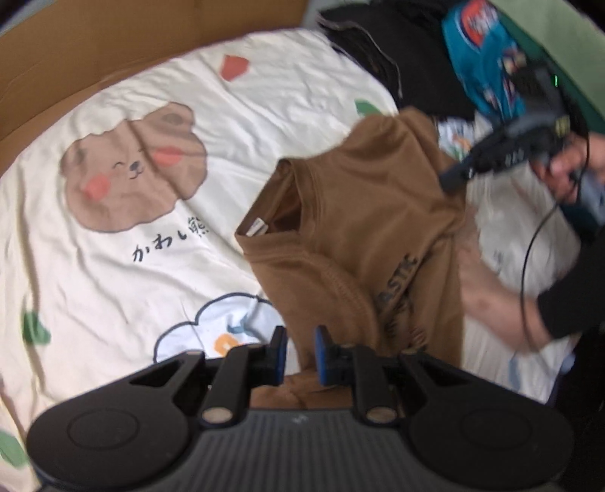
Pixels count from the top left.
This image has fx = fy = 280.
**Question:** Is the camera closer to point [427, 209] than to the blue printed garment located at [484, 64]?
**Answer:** Yep

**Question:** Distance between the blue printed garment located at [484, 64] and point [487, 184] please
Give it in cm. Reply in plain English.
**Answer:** Approximately 32.6 cm.

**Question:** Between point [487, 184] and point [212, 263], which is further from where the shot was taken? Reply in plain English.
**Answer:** Point [487, 184] is the more distant one.

